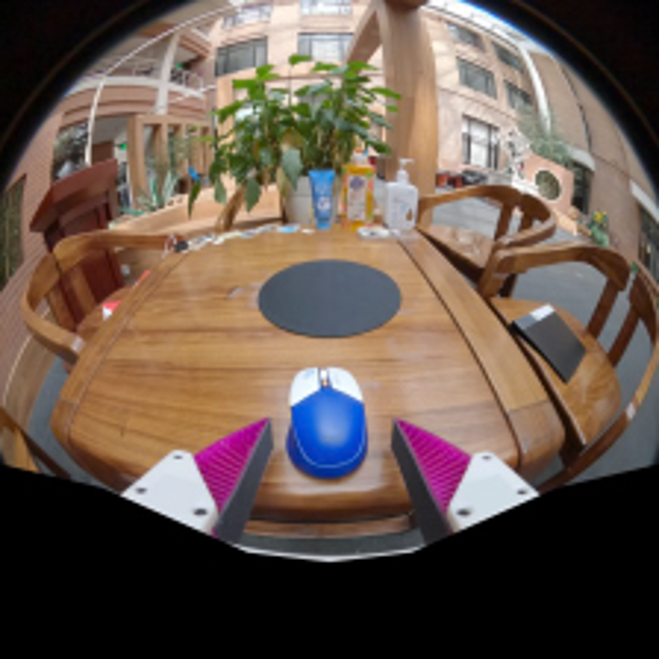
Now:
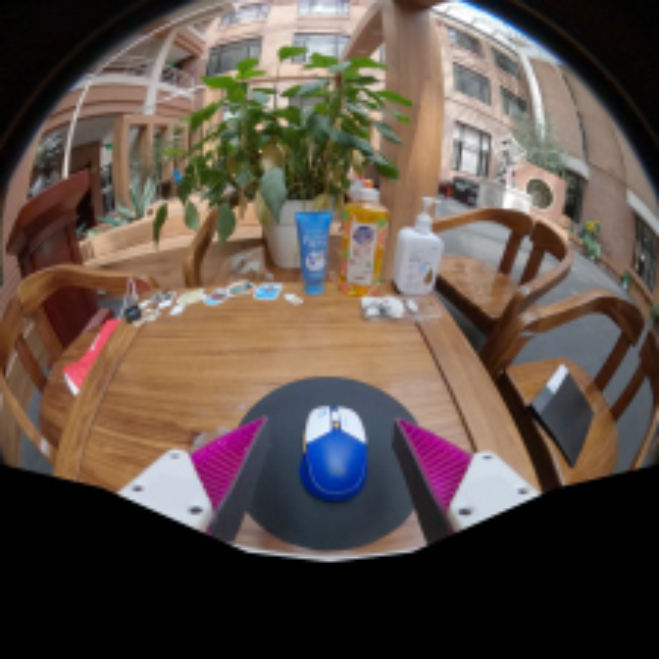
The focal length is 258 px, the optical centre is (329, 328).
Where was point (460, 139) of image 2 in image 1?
[468, 133]
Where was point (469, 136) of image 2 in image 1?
[477, 130]
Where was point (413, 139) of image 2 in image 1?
[411, 128]
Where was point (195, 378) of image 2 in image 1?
[236, 266]
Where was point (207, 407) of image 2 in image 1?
[244, 276]
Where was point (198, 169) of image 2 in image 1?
[226, 153]
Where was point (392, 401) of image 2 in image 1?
[375, 270]
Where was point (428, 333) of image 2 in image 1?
[406, 246]
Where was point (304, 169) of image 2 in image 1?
[315, 153]
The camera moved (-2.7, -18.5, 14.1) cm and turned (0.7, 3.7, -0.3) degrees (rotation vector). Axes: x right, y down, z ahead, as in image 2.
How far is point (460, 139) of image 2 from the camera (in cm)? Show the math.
Same point in image 1: (468, 133)
Lens distortion: too large to triangulate
Estimated depth ≈ 481.0 cm
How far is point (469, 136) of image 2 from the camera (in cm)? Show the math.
Same point in image 1: (477, 130)
Lens distortion: too large to triangulate
Estimated depth ≈ 472.5 cm
